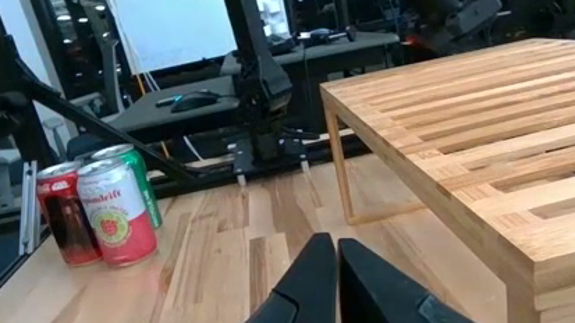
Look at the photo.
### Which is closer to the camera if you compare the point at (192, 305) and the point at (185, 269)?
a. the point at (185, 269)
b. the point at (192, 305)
b

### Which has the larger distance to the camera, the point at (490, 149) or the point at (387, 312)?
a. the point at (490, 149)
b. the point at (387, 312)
a

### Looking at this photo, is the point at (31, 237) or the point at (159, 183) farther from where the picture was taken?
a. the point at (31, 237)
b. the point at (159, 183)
b

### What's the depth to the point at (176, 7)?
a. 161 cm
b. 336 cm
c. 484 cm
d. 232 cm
b

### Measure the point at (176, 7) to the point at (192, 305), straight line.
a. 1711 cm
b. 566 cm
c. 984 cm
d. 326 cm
d

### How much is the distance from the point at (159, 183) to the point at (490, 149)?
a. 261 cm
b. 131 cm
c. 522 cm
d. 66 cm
d

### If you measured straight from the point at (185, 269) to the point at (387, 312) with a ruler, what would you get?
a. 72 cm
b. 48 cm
b

